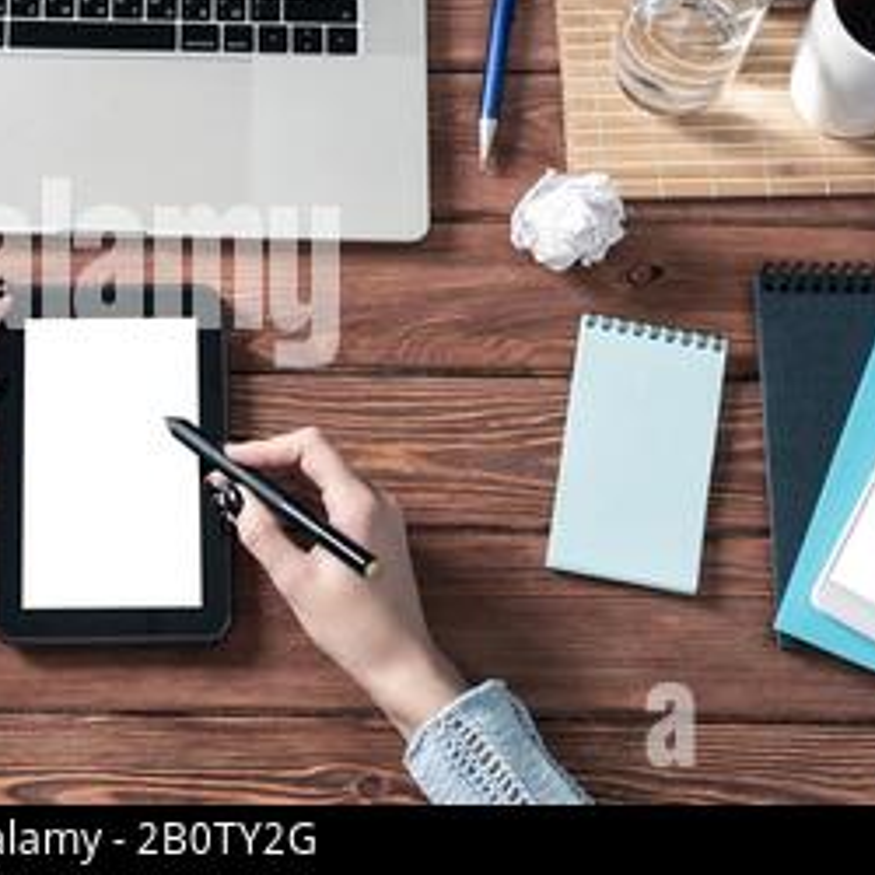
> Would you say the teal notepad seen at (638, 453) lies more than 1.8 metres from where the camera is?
No.
